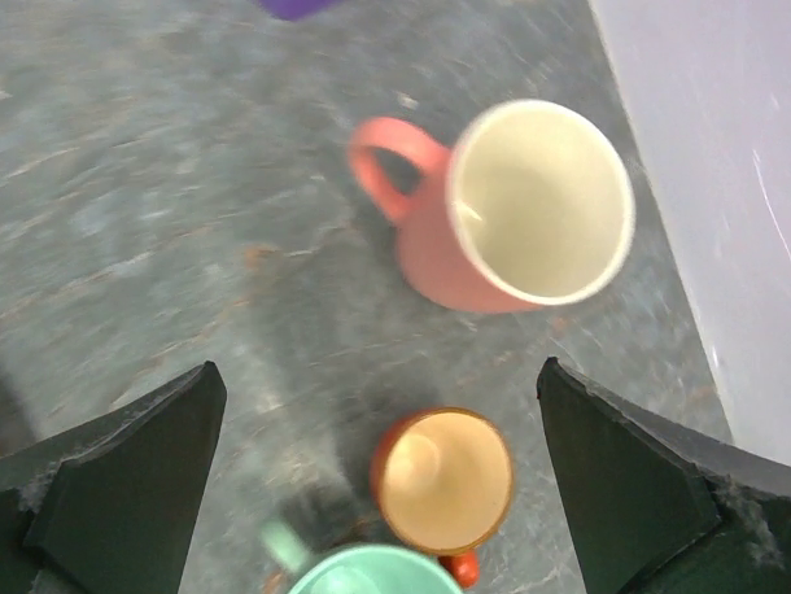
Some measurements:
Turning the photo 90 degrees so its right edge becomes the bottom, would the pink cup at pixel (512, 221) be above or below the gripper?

Below.

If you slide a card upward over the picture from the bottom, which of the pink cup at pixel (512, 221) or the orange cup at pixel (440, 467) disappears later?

The pink cup.

